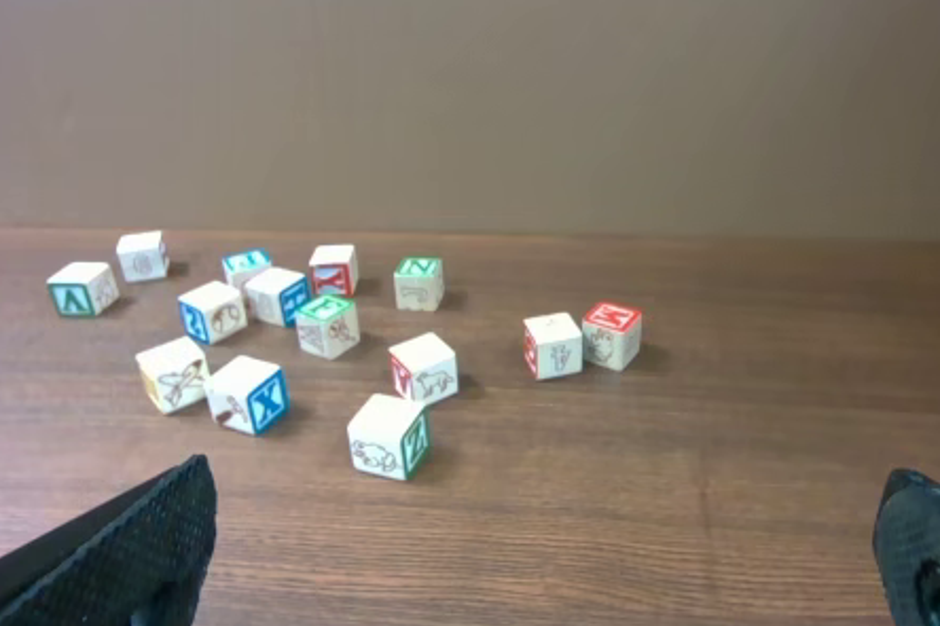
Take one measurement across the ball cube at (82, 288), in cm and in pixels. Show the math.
True size ≈ 3.9 cm
Edges: (82, 263), (82, 316)
Size in the image = 316 - 263 = 53 px
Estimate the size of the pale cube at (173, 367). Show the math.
True size ≈ 3.8 cm
Edges: (165, 345), (187, 405)
Size in the image = √((187 - 165)² + (405 - 345)²) = 64 px
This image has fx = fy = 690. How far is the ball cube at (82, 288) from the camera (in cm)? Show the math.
Distance = focal length · true size / size in the image = 690 · 3.9 / 53 = 50.8 cm
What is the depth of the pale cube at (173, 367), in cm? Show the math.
Distance = focal length · true size / size in the image = 690 · 3.8 / 64 = 41.0 cm
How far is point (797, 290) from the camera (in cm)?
53.9
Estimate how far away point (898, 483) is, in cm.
9.1
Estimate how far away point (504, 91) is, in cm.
58.3
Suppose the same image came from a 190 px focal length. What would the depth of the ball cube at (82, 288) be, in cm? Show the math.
Distance = focal length · true size / size in the image = 190 · 3.9 / 53 = 14.0 cm
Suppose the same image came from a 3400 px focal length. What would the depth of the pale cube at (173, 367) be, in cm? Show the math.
Distance = focal length · true size / size in the image = 3400 · 3.8 / 64 = 201.9 cm
